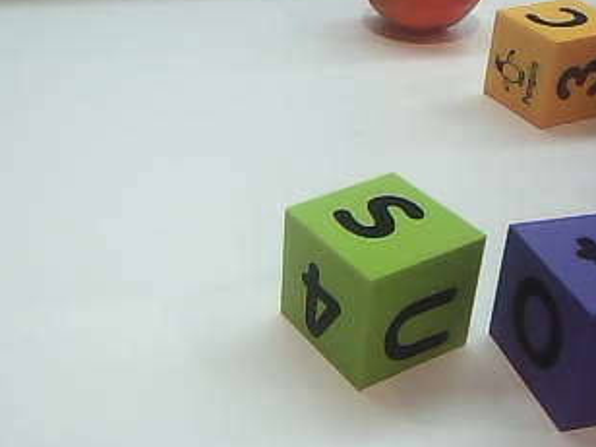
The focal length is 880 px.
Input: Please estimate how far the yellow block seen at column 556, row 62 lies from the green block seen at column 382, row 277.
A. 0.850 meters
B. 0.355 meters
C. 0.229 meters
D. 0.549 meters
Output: C. 0.229 meters
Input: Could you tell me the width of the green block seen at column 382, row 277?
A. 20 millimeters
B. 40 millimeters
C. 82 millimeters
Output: C. 82 millimeters
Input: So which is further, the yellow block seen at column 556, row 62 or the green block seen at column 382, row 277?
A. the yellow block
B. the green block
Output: A. the yellow block
